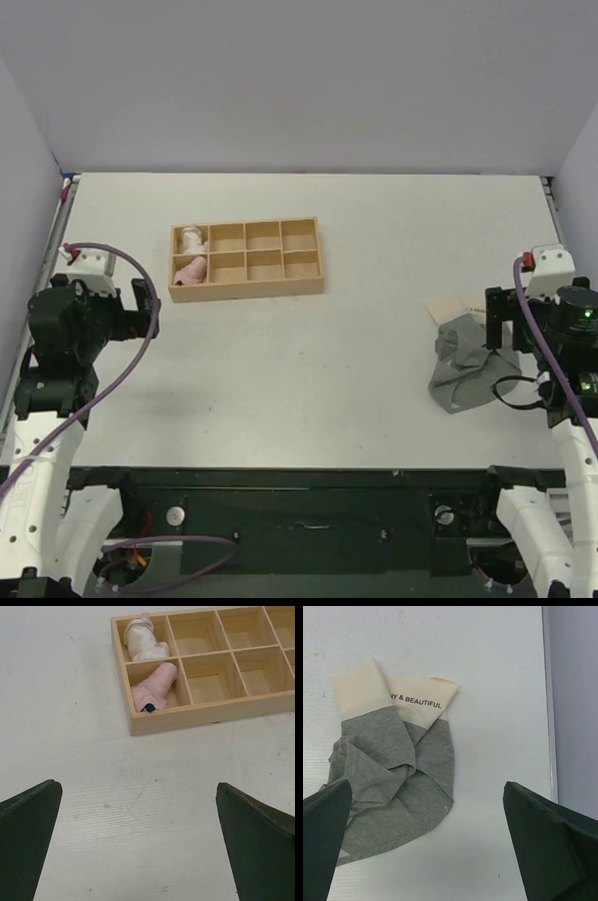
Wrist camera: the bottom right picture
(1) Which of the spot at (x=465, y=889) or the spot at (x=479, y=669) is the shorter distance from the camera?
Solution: spot at (x=465, y=889)
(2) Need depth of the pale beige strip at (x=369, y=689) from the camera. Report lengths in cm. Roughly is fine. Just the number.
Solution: 33
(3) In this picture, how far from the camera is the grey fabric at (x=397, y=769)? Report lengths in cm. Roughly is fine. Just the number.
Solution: 31
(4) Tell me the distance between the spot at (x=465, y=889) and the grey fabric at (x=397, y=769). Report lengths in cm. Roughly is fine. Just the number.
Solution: 18
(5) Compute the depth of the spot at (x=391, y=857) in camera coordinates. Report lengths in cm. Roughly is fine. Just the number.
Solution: 33
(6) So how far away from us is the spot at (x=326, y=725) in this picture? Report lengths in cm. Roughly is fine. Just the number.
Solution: 33
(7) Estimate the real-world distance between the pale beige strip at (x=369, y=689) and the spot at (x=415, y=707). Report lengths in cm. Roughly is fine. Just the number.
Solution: 6
